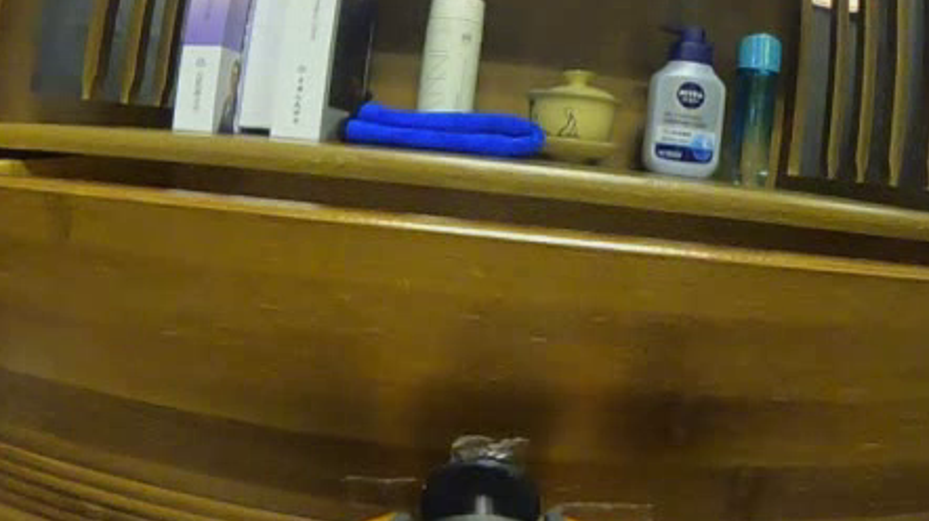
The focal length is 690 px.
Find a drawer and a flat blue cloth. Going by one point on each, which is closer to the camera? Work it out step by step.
Drawer: pixel (186, 353), depth: about 16.8 cm
Flat blue cloth: pixel (444, 131), depth: about 45.1 cm
Comparison: 16.8 < 45.1
Answer: drawer
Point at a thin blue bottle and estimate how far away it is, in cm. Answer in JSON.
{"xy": [755, 108], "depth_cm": 52.2}
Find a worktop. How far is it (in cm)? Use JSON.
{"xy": [143, 143], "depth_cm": 27.5}
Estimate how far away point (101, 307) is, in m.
0.166
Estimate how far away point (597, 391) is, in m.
0.170
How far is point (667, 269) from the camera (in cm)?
16.3
